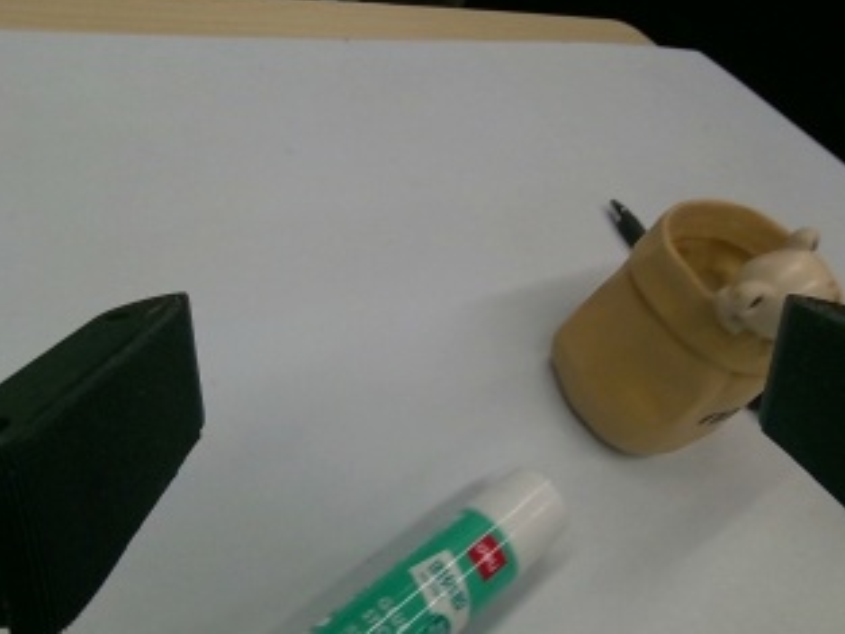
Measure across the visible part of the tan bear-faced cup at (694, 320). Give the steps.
Physical span ≈ 10.9 cm
Endpoints: (594, 432), (780, 226)
Span in the image = √((780 - 594)² + (432 - 226)²) = 278 px
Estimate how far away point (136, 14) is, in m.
0.365
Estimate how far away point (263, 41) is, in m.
0.352
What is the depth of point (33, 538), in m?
0.058
